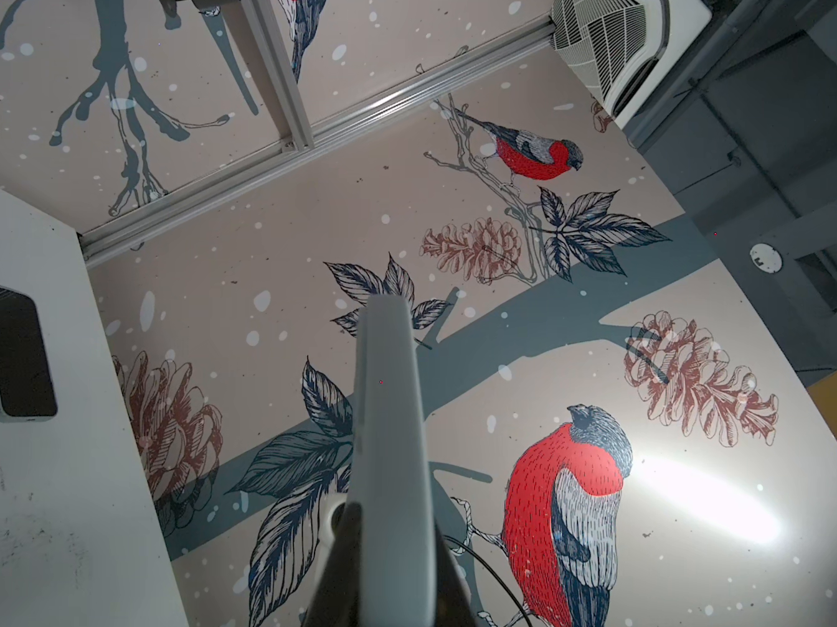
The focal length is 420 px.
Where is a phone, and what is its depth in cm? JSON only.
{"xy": [20, 389], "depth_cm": 45.2}
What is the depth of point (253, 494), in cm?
64.8
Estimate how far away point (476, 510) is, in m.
0.620
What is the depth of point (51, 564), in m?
0.410
